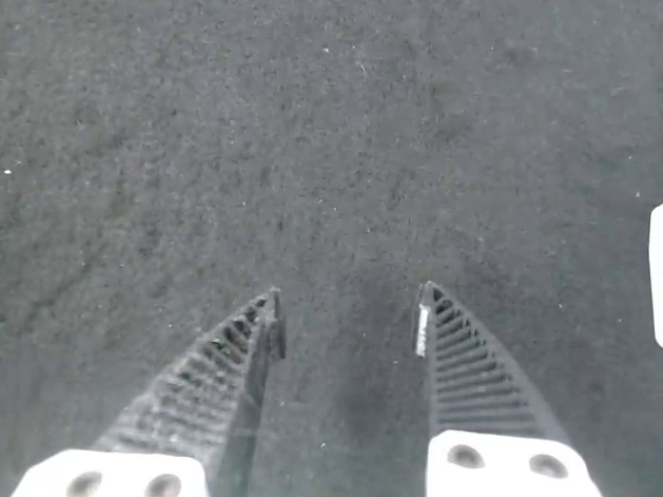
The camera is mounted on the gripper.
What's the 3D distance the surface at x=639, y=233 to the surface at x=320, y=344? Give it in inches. Approx. 4.4 in.
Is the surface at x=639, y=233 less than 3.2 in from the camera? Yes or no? No.
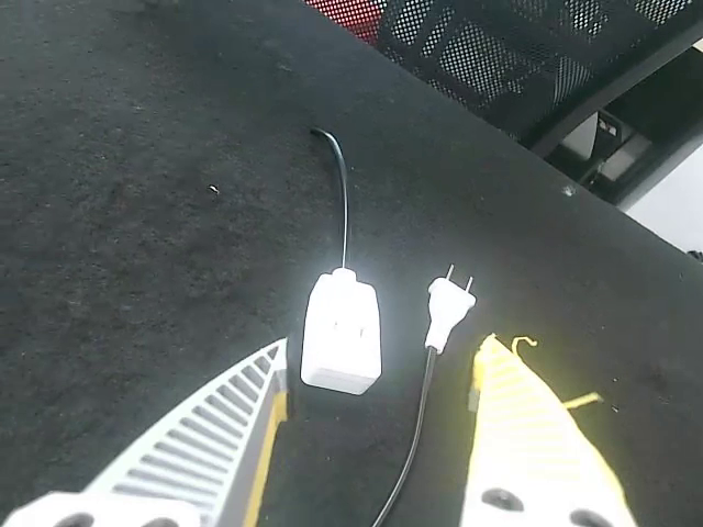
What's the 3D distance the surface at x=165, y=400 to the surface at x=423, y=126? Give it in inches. Approx. 10.8 in.
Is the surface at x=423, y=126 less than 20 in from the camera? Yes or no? Yes.
